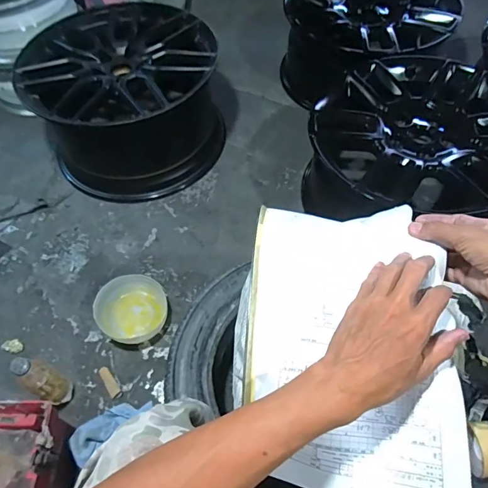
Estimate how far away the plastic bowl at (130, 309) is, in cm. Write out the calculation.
Endpoints: (92, 309), (168, 309)
Actual span ~ 17.2 cm
Span in the image = 168 - 92 = 76 px
Focal length ~ 400 px
Distance = focal length * actual span / span in the image = 400 * 17.2 / 76 = 90.5 cm
